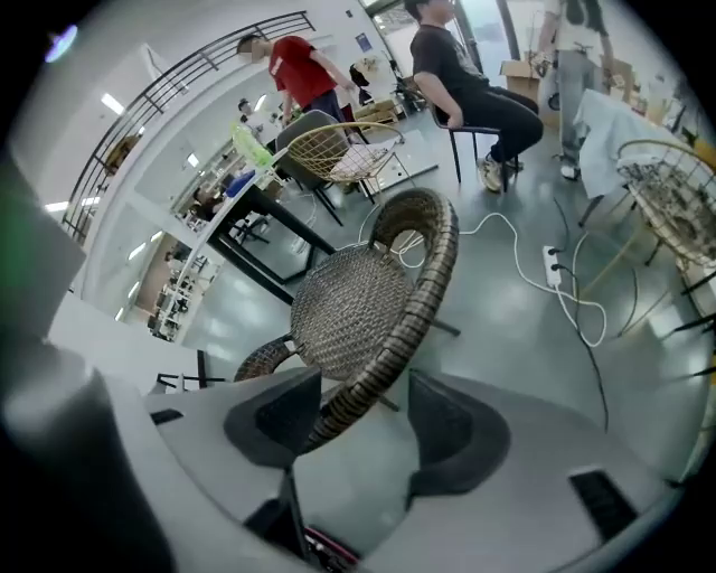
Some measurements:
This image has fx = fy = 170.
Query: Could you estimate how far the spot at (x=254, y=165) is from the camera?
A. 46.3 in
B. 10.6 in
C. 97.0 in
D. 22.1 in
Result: D
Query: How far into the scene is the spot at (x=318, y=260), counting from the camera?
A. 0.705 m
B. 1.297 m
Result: B
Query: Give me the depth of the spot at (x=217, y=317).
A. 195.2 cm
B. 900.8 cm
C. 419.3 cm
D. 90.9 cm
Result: A
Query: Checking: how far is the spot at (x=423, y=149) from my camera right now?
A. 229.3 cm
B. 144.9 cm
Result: B
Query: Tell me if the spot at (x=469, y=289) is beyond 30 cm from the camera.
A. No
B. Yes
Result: B
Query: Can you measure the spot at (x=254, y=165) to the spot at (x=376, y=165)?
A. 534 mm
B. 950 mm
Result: A
